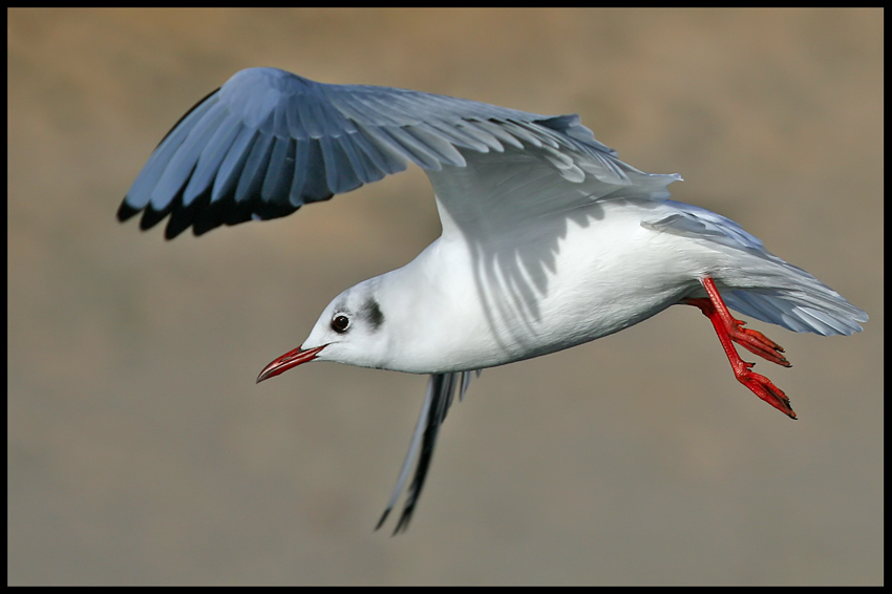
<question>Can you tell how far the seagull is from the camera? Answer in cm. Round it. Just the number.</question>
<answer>99</answer>
